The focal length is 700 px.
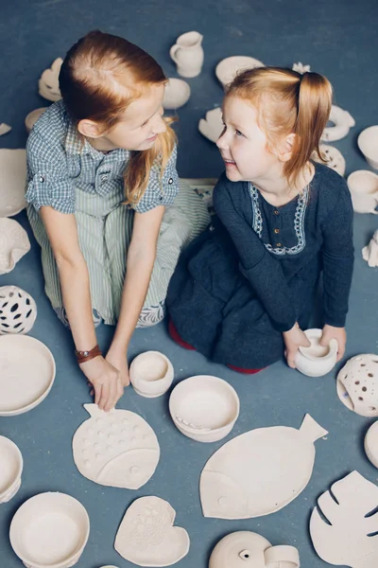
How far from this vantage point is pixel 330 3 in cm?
267

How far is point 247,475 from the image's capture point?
58.9 inches

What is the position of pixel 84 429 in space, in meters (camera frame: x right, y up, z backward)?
(-0.23, -0.32, -1.56)

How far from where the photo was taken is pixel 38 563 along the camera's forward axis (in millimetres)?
1338

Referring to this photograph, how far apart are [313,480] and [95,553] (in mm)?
483

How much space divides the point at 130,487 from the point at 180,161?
3.34 ft

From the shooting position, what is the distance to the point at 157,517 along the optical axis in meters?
1.43

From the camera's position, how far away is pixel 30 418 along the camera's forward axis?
1.59 m

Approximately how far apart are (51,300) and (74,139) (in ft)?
1.60

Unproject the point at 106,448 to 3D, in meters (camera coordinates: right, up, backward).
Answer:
(-0.18, -0.36, -1.53)

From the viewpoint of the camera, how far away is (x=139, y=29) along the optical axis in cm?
251

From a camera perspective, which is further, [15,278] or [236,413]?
[15,278]

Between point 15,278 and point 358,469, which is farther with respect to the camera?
point 15,278

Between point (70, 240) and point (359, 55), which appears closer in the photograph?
point (70, 240)

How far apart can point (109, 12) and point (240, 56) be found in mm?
551

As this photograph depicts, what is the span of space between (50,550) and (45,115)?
868 mm

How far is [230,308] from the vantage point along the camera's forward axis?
165 centimetres

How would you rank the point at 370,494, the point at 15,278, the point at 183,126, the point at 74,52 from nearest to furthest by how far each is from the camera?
the point at 74,52 < the point at 370,494 < the point at 15,278 < the point at 183,126

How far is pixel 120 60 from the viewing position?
1.23 metres

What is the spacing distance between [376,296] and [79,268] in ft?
2.64

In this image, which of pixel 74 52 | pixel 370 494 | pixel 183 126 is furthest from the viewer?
pixel 183 126

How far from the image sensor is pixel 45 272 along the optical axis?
175 cm

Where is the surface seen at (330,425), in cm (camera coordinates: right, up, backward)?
(32, -32, -160)
